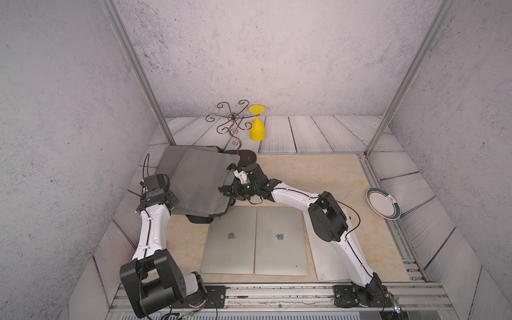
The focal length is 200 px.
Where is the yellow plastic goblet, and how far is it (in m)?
(257, 128), 1.010 m
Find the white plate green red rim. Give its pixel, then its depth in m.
(383, 203), 1.022 m
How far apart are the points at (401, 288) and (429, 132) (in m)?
0.62
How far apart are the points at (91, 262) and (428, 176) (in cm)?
127.1
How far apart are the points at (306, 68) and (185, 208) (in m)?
0.84
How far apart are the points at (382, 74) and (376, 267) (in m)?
0.84
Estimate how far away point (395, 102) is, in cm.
98.4
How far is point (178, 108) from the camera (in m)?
1.04
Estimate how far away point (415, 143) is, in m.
0.89
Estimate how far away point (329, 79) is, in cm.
93.2
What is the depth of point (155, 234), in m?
0.48
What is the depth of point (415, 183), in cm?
90.6
